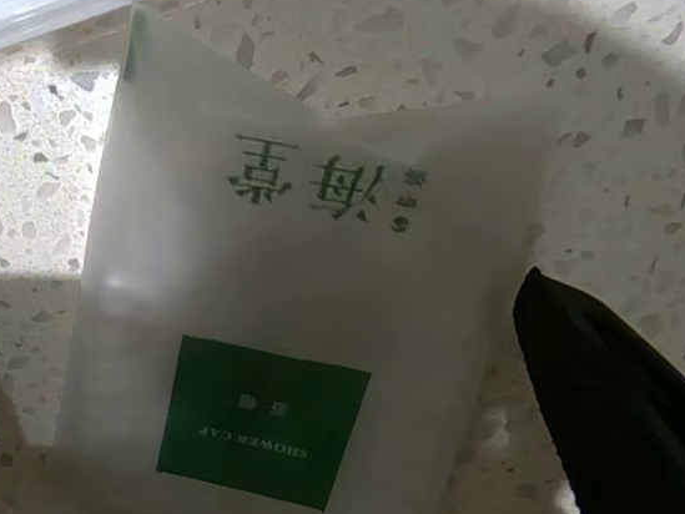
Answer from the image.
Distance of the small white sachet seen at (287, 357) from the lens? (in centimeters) Somewhere near 13.0cm.
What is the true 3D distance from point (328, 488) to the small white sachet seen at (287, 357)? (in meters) Around 0.026m, point to point.
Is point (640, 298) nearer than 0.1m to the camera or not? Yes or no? no
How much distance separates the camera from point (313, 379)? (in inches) Roughly 5.2in from the viewpoint.
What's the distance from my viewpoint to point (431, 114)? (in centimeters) Roughly 13.3cm.
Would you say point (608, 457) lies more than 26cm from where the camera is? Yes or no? no
